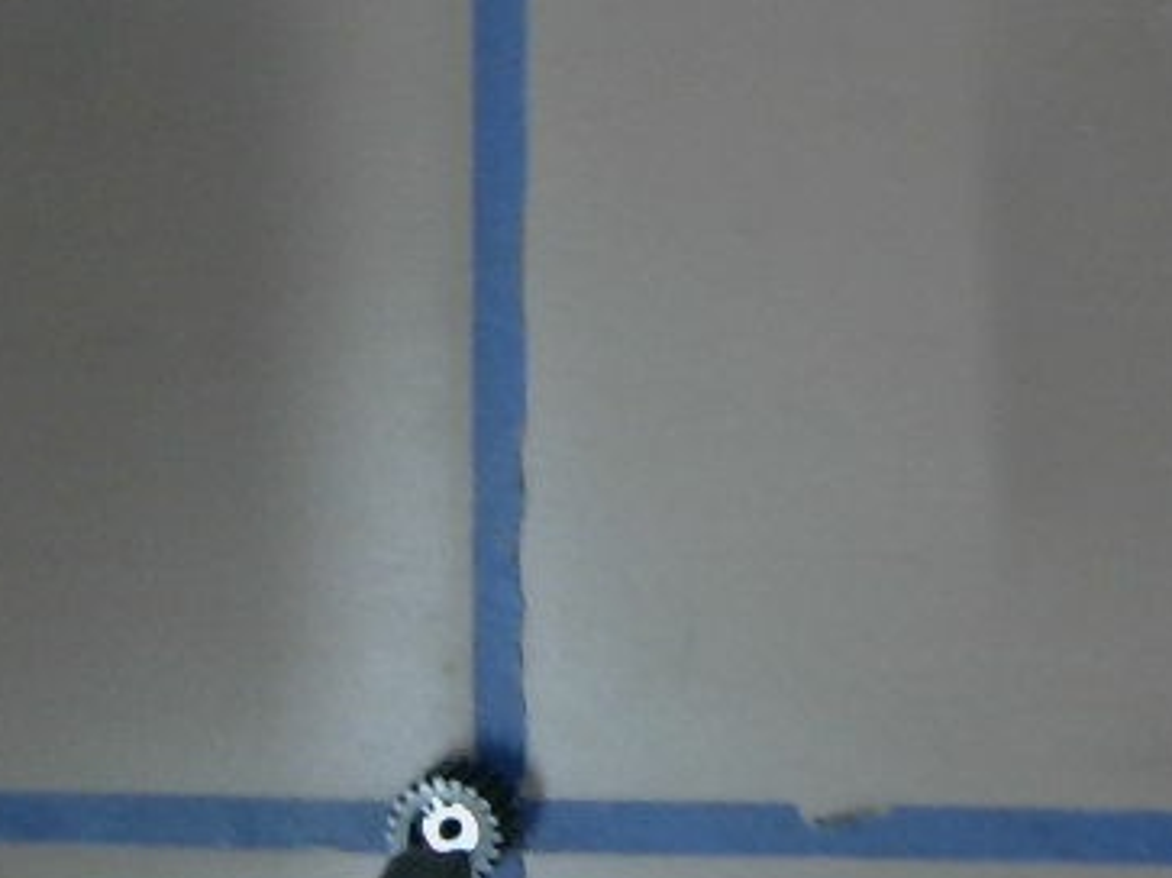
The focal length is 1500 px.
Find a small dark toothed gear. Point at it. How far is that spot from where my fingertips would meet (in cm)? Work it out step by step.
Where the fingertips would meet: pixel (920, 873), depth ≈ 16.0 cm
Small dark toothed gear: pixel (456, 808), depth ≈ 27.1 cm
Forward = object depth - fingertip depth = 27.1 - 16.0 = 11.1 cm
Right of the fingertips ≈ -7.6 cm
Down from the fingertips ≈ 2.8 cm
Distance = sqrt(forward^2 + right^2 + down^2) = sqrt(11.1^2 + (-7.6)^2 + 2.8^2) = 13.7 cm
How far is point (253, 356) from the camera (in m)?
0.275
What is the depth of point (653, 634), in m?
0.271
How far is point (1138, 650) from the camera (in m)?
0.264
